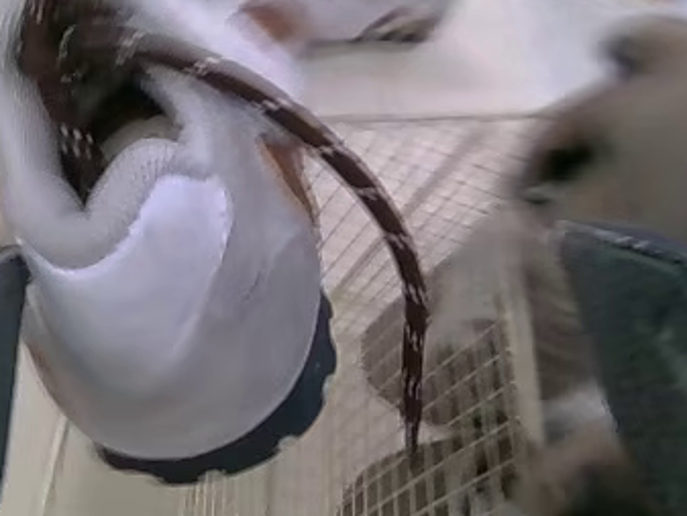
Prompt: Report the depth value at the spot at x=624, y=39. (in inches) Number only.
Response: 8.9

Prompt: The spot at x=651, y=315 closer than 2 in to the lens?
Response: no

Prompt: Find out if the spot at x=651, y=496 is farther than 1 in from the camera
Response: yes

Prompt: Is the spot at x=127, y=217 at less than 7 in from the camera?
Response: yes

Prompt: What's the depth of the spot at x=9, y=258 in this frame (inches)? Number only.
Response: 3.7

Prompt: What's the depth of the spot at x=15, y=298 in this frame (inches)? Number only.
Response: 3.7

Prompt: What depth would a depth sensor at the camera report for the spot at x=655, y=243 (inches)? Number only.
Response: 3.5

